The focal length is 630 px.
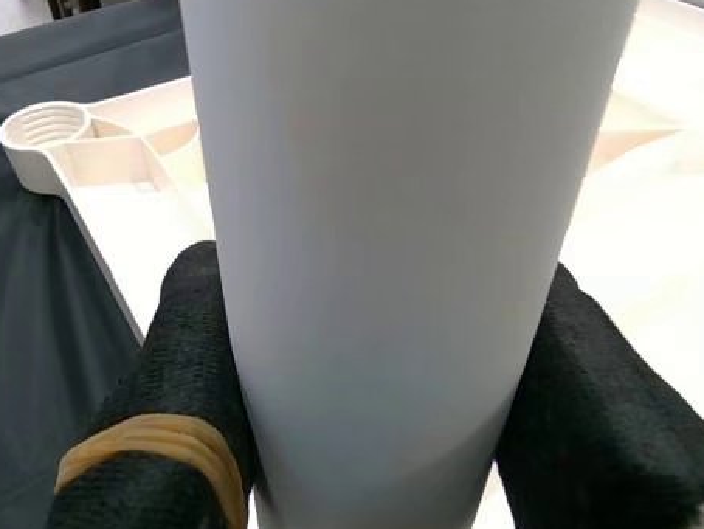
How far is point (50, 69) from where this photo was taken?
0.422m

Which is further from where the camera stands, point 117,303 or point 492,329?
point 117,303

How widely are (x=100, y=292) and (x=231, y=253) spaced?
255mm

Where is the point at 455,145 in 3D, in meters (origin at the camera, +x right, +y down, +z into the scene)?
(0.008, -0.010, 0.052)

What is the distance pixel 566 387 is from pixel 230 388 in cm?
3.4

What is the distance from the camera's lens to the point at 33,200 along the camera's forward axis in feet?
1.088

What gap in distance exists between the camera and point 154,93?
0.347 metres

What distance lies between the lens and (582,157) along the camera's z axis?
0.057 m

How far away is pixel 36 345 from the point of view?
0.268 m

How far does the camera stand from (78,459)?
0.180 ft

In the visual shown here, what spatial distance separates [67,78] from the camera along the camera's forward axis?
1.354ft

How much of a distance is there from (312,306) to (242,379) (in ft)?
0.052

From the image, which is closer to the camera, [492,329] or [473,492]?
[492,329]

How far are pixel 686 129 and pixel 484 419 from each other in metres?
0.357

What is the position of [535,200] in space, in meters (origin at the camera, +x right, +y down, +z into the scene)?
(0.016, -0.006, 0.055)

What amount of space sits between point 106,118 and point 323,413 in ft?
1.061

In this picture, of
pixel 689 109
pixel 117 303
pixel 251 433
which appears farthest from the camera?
pixel 689 109

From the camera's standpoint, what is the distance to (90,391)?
0.836 ft

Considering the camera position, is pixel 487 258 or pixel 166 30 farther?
pixel 166 30

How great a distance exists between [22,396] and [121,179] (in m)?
0.127

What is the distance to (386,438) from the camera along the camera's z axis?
0.205ft

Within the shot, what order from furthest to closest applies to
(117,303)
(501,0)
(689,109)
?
(689,109)
(117,303)
(501,0)

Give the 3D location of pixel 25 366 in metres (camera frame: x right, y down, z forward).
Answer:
(-0.141, 0.044, 0.261)
